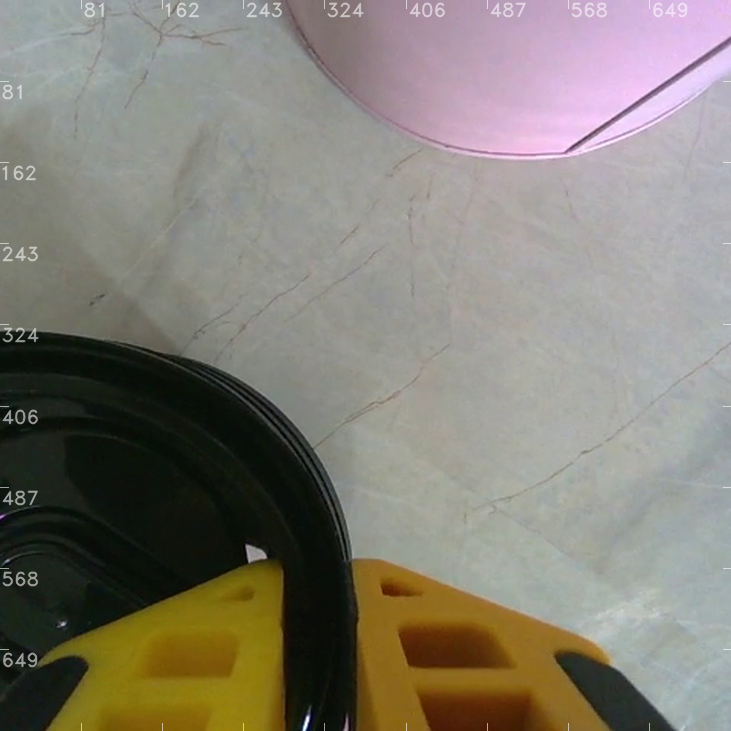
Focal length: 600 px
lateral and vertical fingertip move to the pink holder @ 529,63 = Right by 3 cm, up by 7 cm.
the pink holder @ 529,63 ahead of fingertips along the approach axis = 2 cm.
